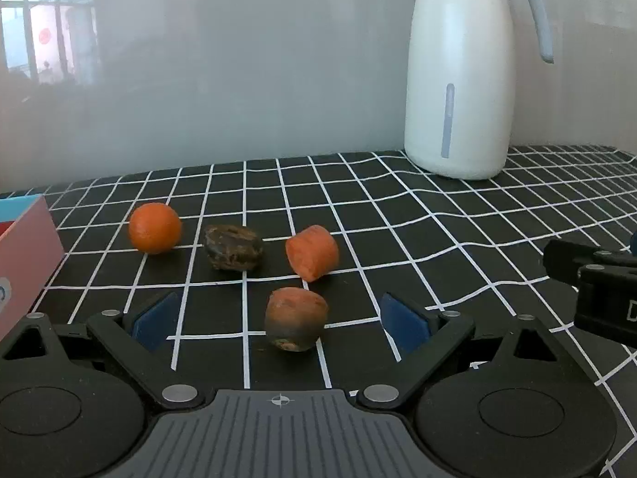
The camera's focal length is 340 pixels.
What would you say the width of the dark wrinkled fruit seen at (x=231, y=247) is? In millimeters, please. Format: JSON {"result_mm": 38}
How far is the box seen at (x=9, y=245) from me, looking through this camera? In millimeters, please. Format: JSON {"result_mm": 174}
What's the camera depth reading for the dark wrinkled fruit seen at (x=231, y=247)? In millimeters, please. Format: JSON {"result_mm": 213}
